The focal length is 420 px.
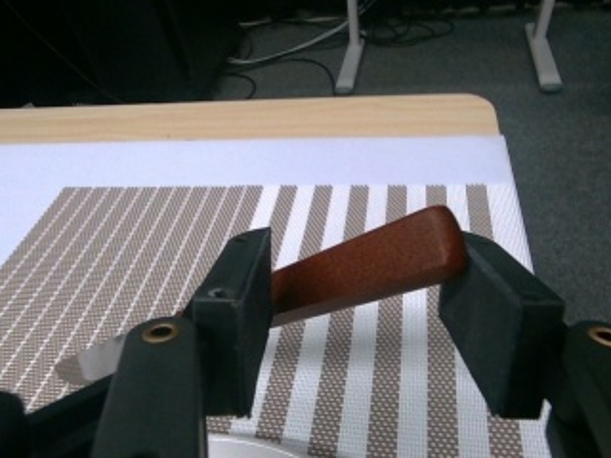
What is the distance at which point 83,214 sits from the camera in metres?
0.280

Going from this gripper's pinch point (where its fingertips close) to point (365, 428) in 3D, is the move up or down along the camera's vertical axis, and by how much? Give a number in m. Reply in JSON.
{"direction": "down", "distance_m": 0.073}

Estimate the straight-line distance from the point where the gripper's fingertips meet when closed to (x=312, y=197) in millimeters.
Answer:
148

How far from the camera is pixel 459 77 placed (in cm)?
161.3

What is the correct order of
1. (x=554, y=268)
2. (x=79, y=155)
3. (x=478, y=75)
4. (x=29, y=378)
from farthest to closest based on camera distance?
(x=478, y=75) → (x=554, y=268) → (x=79, y=155) → (x=29, y=378)

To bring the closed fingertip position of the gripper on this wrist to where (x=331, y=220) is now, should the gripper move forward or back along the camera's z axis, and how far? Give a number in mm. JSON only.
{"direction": "forward", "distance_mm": 130}

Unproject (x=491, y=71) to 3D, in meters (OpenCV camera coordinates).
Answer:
(0.735, -0.621, 1.609)

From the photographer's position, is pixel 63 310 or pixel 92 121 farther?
pixel 92 121

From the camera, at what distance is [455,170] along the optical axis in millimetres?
253

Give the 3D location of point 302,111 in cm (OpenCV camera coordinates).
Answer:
(-0.2, -10.2, 36.2)

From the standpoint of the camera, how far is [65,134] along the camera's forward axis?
39.6 centimetres

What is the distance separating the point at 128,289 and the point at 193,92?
1.457 m

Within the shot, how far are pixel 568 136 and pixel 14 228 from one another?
58.79 inches

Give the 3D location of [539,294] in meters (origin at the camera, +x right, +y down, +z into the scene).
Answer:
(0.040, 0.011, 0.070)

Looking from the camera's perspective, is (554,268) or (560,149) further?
(560,149)

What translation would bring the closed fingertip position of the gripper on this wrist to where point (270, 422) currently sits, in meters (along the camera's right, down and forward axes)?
(-0.026, 0.074, 0.060)

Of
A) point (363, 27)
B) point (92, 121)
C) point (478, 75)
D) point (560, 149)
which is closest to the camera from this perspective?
point (92, 121)

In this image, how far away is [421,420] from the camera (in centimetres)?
16.3

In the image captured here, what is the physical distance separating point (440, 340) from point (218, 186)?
17.1cm

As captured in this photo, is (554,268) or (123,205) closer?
(123,205)

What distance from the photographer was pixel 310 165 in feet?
0.913

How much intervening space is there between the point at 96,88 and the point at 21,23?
272mm

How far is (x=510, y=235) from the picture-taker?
8.47 inches

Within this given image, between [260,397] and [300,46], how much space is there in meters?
1.940

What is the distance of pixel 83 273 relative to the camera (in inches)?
9.61

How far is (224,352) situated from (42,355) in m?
0.185

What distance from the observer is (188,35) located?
4.817 feet
